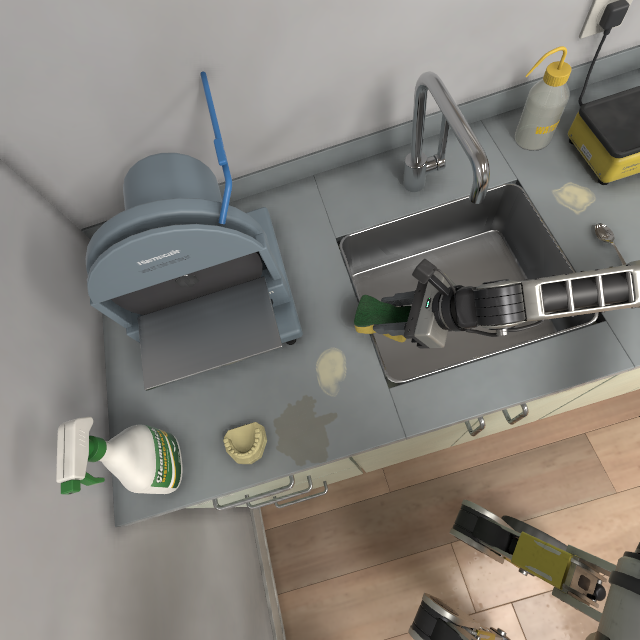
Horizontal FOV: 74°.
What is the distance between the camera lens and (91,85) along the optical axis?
685mm

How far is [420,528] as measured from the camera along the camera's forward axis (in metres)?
1.445

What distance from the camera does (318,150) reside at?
3.051ft

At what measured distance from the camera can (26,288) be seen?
0.714 metres

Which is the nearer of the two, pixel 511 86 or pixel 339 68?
pixel 339 68

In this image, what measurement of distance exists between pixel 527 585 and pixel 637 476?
51.2 cm

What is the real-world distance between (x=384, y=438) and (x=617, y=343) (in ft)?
1.419

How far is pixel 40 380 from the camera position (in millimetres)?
679

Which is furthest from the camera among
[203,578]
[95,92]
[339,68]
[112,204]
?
[203,578]

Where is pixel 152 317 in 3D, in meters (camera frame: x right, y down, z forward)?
(-0.297, -0.004, 0.757)

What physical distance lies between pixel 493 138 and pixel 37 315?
972 mm

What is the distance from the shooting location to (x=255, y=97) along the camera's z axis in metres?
0.780

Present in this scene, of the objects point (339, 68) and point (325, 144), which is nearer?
point (339, 68)

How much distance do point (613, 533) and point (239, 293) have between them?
1.432 meters

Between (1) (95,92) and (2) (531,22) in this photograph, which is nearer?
(1) (95,92)

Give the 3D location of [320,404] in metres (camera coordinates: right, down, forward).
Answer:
(0.001, 0.152, 0.770)

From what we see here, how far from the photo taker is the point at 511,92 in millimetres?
921

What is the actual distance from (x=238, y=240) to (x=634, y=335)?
0.685 m

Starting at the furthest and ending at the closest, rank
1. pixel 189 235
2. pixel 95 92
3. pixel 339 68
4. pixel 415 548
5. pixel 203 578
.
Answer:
pixel 415 548
pixel 203 578
pixel 339 68
pixel 95 92
pixel 189 235

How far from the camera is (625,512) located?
1.375 metres

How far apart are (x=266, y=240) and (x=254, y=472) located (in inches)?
15.66

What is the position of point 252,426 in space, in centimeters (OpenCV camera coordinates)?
(-12.0, 18.9, 75.7)

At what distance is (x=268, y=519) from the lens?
1.529m
